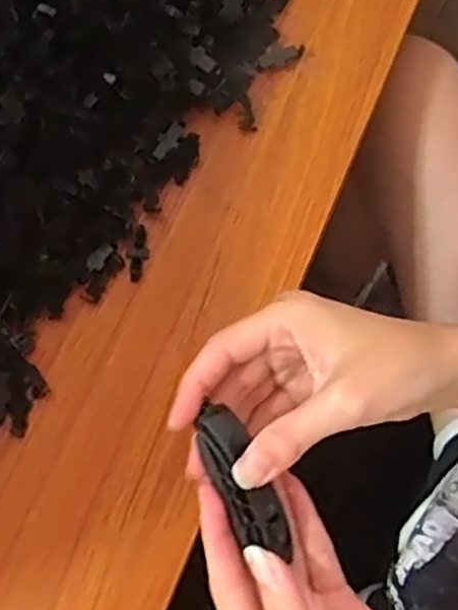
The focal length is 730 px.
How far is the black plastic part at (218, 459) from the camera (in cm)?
31.2
